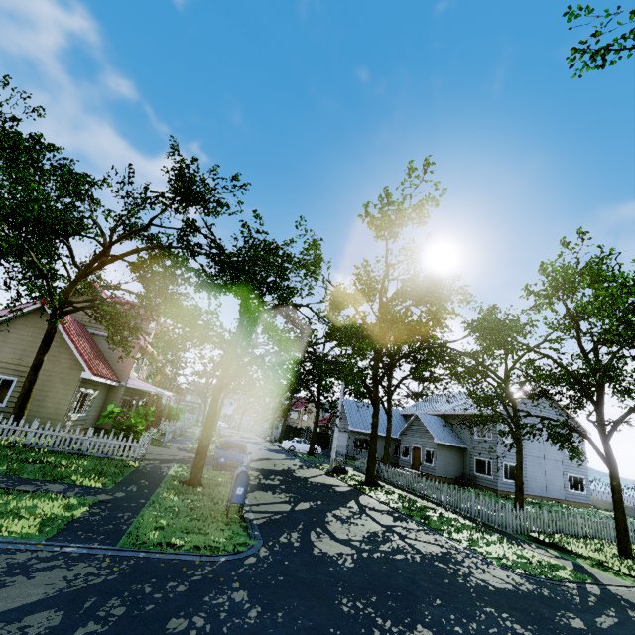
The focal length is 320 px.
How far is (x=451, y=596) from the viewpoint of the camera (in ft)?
21.8

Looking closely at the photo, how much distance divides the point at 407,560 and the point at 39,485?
10088 millimetres

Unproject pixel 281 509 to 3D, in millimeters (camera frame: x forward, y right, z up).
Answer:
(11047, -1260, -6680)

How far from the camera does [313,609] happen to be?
5258 millimetres

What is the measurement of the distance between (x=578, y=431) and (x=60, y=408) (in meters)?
24.8

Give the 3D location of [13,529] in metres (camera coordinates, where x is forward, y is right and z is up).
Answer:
(6.13, -5.87, -4.09)

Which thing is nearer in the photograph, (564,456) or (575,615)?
(575,615)

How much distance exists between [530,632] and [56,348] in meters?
21.3

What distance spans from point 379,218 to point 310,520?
39.7ft

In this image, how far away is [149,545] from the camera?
6504 mm

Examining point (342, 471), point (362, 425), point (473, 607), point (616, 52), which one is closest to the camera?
point (473, 607)

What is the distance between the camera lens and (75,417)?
17.3 metres

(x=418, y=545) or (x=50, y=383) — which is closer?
(x=418, y=545)

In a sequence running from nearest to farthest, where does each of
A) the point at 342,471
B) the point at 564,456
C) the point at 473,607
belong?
the point at 473,607 < the point at 342,471 < the point at 564,456

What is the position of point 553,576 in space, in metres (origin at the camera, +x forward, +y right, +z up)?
(8.98, 6.66, -7.34)

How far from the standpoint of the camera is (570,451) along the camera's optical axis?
1177cm

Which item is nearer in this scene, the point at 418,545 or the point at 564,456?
the point at 418,545

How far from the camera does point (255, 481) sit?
15.1 m

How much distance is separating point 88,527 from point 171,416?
34.3m

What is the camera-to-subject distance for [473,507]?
50.3 feet

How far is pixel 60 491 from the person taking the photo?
8523 millimetres

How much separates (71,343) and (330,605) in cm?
1788

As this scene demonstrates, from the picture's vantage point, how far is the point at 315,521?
10328 millimetres
